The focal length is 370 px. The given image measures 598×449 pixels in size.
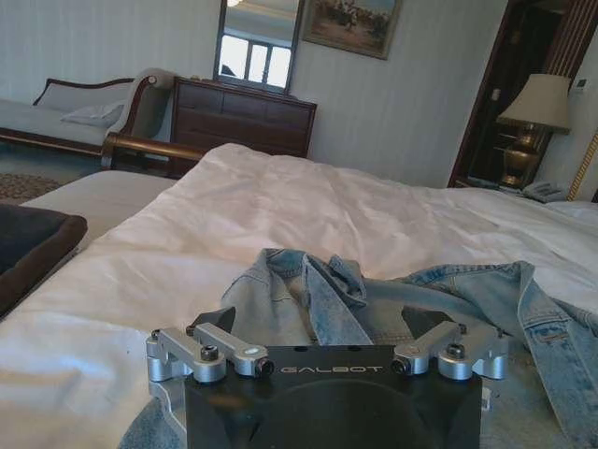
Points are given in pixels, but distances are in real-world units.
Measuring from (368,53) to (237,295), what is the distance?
11.678 ft

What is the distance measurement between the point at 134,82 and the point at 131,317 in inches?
110.30

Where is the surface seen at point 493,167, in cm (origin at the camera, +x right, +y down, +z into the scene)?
(194.4, -60.9, 367.2)

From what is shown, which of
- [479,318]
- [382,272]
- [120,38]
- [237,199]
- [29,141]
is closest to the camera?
[479,318]

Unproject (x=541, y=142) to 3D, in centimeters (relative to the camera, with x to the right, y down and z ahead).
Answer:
(166.4, -59.2, 251.6)

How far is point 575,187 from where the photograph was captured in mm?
2292

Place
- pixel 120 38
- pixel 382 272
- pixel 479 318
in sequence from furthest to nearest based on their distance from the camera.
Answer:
pixel 120 38, pixel 382 272, pixel 479 318

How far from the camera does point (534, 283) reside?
49.5 cm

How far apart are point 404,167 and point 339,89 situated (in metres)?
1.042

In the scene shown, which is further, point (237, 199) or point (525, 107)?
point (525, 107)

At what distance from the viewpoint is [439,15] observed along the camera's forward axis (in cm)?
338.0

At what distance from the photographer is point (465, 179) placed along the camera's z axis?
2.588m

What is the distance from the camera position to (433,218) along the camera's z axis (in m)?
1.172

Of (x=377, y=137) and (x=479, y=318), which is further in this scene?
(x=377, y=137)

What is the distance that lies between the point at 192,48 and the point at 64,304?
11.405 feet

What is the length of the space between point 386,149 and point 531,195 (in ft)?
5.685

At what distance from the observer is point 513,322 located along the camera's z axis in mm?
533

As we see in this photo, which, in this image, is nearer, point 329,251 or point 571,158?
point 329,251

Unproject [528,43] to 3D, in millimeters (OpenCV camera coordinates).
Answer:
(2064, -1671, 3299)

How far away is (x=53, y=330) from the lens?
335mm

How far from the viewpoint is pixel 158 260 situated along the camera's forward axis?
49.4cm

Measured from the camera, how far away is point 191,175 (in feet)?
3.380

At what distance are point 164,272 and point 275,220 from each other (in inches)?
12.76
